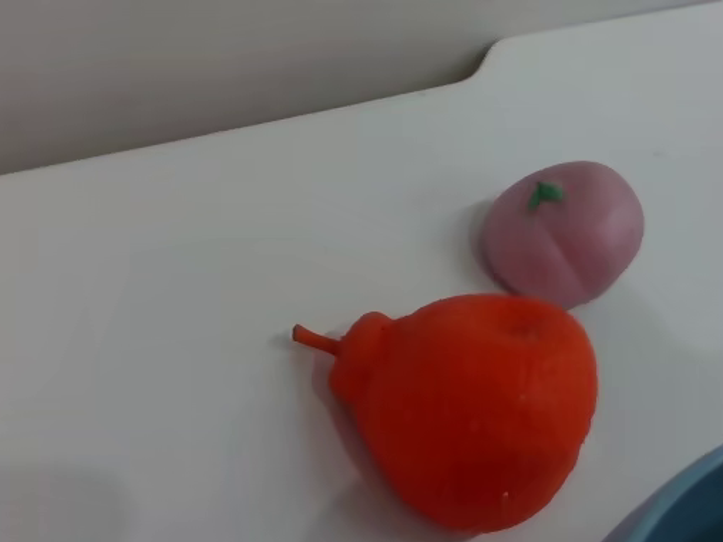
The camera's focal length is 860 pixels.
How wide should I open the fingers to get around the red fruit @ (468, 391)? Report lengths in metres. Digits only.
0.075
